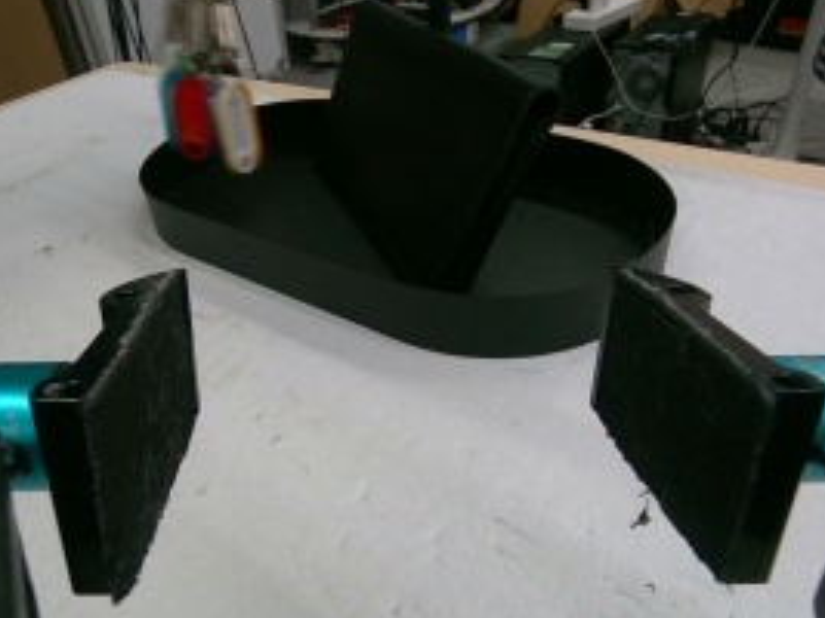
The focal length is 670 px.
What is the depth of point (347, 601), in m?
0.192
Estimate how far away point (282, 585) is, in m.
0.198
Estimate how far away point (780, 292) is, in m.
0.278
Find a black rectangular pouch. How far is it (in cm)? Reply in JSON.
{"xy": [437, 115], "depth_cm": 30.0}
